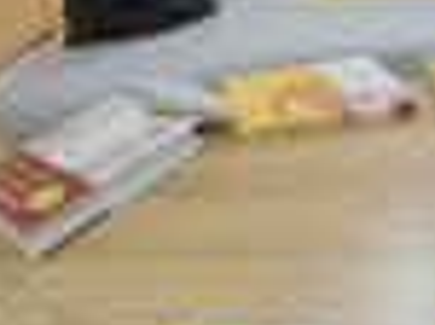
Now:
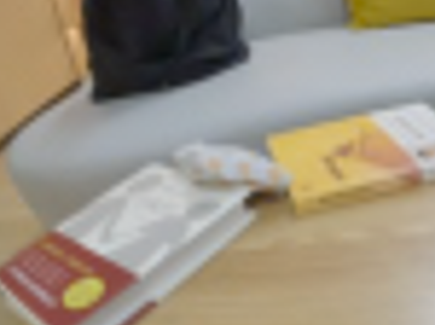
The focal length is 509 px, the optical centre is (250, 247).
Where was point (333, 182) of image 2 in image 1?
[275, 117]
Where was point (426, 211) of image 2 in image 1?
[358, 146]
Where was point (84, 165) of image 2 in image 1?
[52, 104]
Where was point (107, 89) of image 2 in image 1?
[79, 37]
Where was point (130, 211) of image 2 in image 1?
[91, 134]
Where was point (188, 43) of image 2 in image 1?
out of view
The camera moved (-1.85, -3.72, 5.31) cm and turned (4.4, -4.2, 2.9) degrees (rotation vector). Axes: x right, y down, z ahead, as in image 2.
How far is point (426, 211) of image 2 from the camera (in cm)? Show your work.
Same point in image 1: (358, 146)
Lens distortion: too large to triangulate
Depth: about 43.8 cm
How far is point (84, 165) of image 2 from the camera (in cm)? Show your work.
Same point in image 1: (52, 104)
Lens distortion: too large to triangulate
Depth: about 91.2 cm
